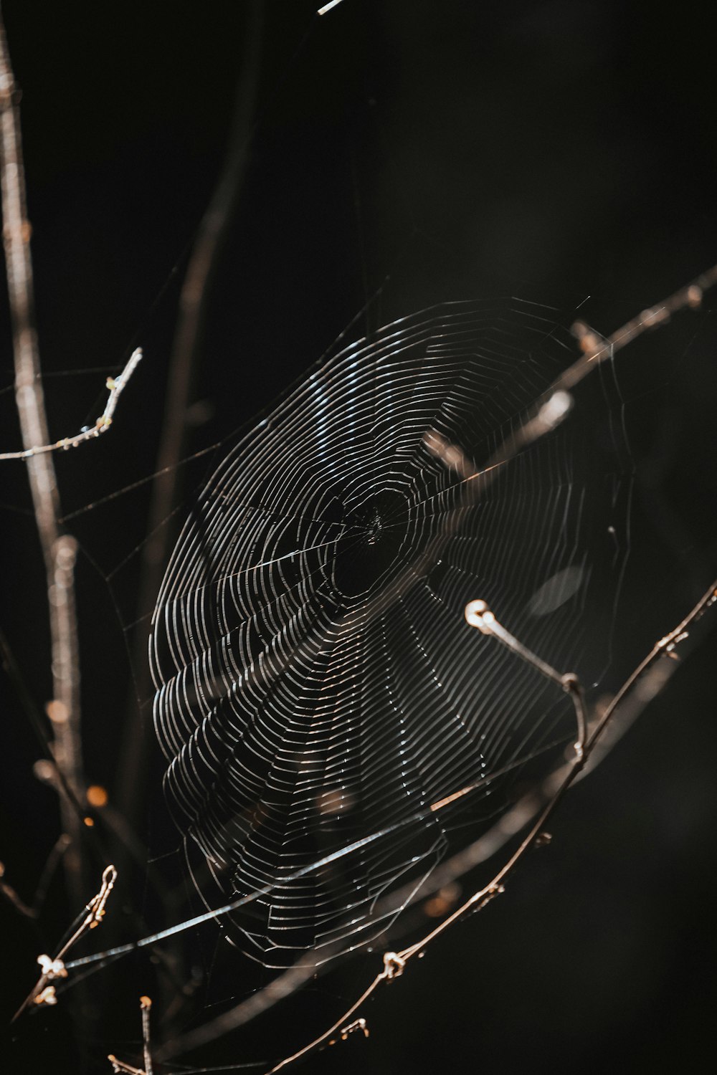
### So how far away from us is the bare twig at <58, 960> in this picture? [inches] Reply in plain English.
Looking through the camera, the bare twig at <58, 960> is about 9.4 in away.

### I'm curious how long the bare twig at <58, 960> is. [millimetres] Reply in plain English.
The real-world length of the bare twig at <58, 960> comes to approximately 50 mm.

